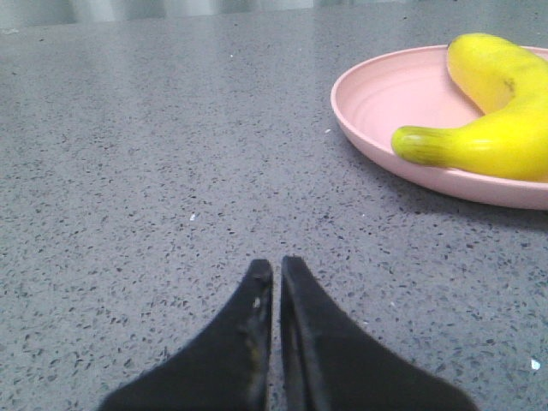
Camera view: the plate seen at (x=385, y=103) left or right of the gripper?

Right

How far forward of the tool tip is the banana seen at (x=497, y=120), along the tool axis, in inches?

3.7in

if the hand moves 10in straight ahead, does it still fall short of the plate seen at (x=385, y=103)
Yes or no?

No

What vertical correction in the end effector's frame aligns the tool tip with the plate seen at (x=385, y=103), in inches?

Up: 0.9in

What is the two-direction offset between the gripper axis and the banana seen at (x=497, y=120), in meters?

Right: 0.103m, up: 0.033m

